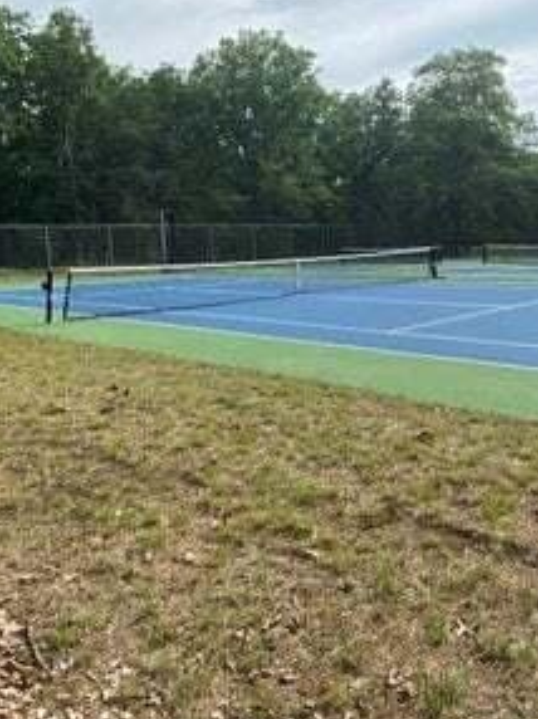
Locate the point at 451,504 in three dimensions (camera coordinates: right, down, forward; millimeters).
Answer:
(1093, 854, 4347)

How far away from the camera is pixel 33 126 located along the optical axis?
40.8 meters

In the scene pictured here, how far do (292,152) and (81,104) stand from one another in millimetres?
12351

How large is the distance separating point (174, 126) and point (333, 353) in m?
38.1

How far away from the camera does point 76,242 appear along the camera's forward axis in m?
31.4

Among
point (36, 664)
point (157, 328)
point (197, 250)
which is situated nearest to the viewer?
point (36, 664)

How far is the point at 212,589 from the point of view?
3550 millimetres

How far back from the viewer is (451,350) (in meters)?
9.29

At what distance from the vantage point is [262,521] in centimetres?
429

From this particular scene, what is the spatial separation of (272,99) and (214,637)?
4543 cm

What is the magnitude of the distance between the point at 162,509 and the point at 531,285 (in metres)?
15.3

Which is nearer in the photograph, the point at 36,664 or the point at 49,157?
the point at 36,664

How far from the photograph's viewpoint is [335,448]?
216 inches

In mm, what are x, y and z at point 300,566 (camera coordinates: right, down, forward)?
(168, 1030, 3728)

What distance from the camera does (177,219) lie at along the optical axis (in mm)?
44136

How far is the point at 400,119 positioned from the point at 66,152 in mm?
21529

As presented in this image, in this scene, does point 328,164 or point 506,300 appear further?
point 328,164

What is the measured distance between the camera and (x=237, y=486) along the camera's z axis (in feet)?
15.9

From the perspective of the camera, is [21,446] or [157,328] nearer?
[21,446]

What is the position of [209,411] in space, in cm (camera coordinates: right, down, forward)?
(-51, 45, 677)

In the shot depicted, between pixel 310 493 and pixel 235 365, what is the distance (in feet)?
14.4

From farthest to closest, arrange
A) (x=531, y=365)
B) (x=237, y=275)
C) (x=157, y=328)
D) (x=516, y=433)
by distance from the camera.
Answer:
(x=237, y=275), (x=157, y=328), (x=531, y=365), (x=516, y=433)

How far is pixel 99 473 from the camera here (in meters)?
5.23
